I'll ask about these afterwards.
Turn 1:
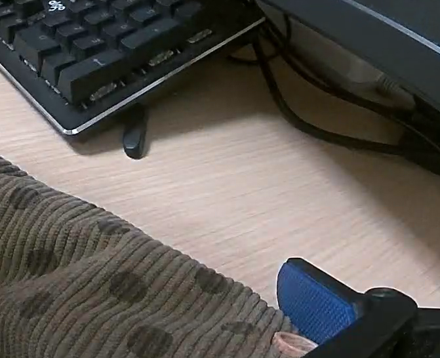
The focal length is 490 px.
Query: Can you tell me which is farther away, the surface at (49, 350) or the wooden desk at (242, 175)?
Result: The wooden desk at (242, 175) is farther.
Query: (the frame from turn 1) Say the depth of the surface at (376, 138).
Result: It's roughly 300 millimeters from the lens.
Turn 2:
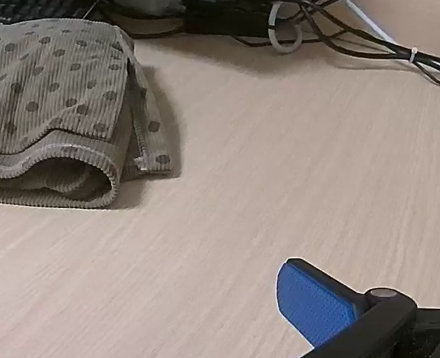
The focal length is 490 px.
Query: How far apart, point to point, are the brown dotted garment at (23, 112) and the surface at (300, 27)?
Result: That's roughly 370 millimeters.
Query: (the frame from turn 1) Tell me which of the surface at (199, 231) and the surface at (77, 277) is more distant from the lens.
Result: The surface at (199, 231) is farther.
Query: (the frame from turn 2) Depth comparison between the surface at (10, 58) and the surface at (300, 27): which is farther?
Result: The surface at (300, 27), I'd say.
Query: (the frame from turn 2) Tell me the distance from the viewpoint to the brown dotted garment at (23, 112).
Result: It's about 344 millimeters away.
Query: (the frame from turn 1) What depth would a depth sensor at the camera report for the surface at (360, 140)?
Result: 286 millimeters, roughly.
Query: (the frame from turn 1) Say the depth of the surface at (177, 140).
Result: It's roughly 255 millimeters from the lens.
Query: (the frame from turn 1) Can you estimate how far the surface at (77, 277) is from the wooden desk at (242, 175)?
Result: Best guess: 139 millimeters.
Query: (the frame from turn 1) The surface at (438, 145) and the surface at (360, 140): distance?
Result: It's about 55 millimeters.
